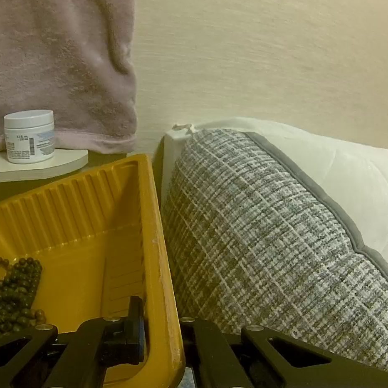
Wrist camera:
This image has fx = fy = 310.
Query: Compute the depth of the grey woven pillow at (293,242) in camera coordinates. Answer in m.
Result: Approximately 0.21 m.
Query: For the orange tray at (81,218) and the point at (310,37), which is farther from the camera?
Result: The point at (310,37).
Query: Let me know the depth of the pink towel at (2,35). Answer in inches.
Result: Approximately 12 in.
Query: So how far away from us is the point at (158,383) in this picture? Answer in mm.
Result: Approximately 75 mm.
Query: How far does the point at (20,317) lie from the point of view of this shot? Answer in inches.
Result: Approximately 8 in.
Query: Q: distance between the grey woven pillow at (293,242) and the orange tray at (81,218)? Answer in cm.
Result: Approximately 21 cm.
